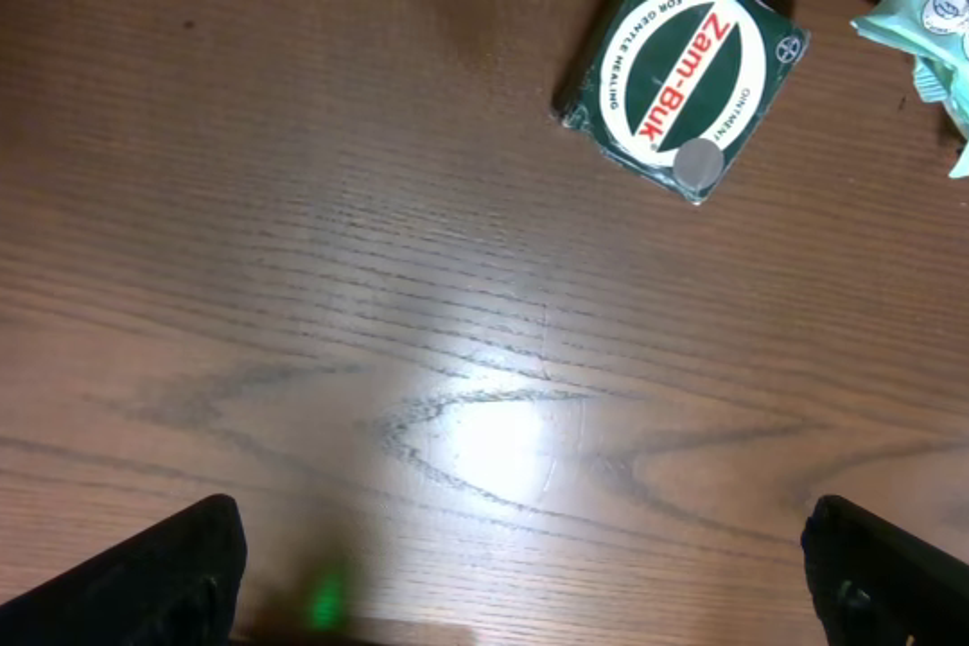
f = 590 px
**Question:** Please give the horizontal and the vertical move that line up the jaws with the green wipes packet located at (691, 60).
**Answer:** 5.4 centimetres to the right / 6.7 centimetres up

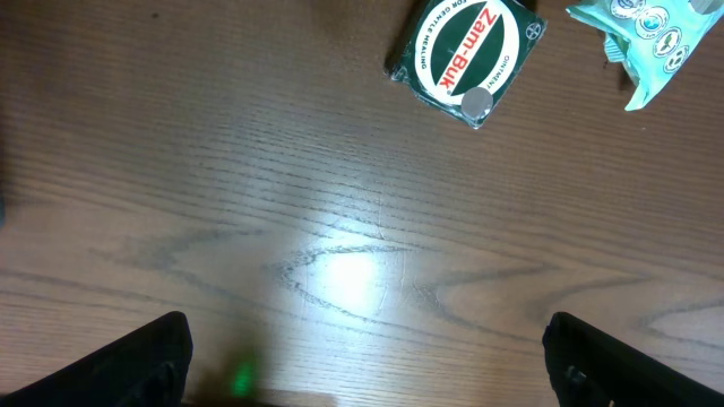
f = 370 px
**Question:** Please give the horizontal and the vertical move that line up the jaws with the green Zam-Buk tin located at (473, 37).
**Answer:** 5.6 centimetres to the right / 6.6 centimetres up

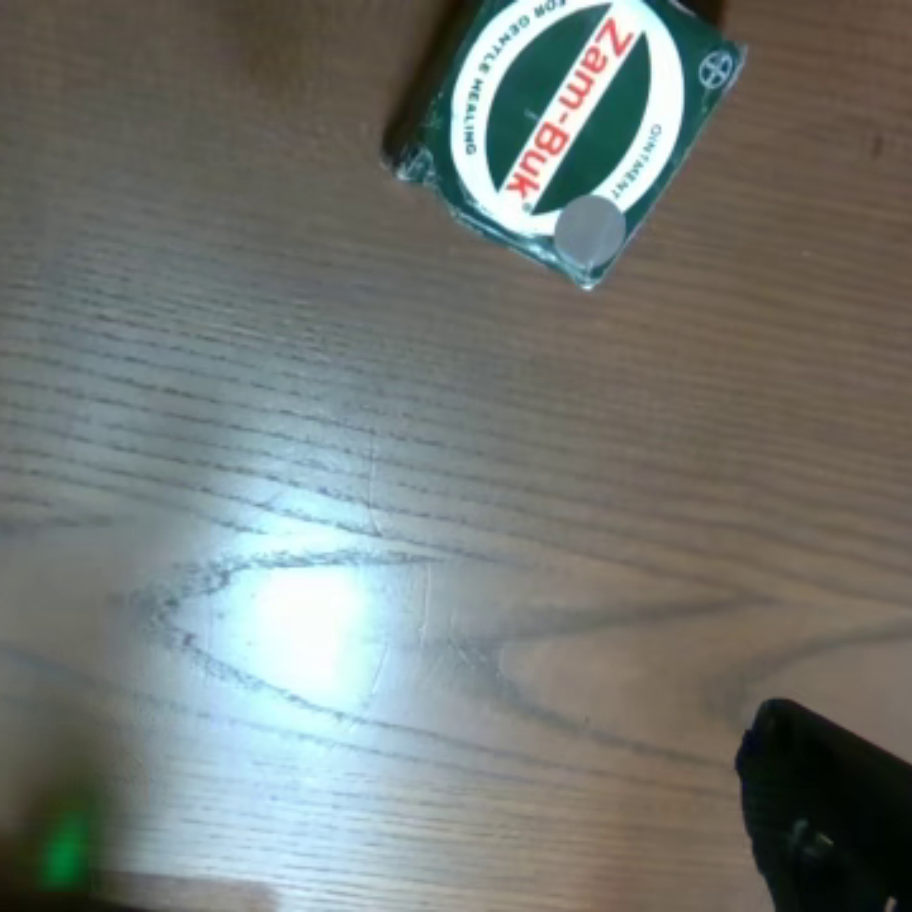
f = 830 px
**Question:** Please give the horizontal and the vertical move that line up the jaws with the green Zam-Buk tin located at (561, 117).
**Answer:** 5.2 centimetres to the right / 5.9 centimetres up

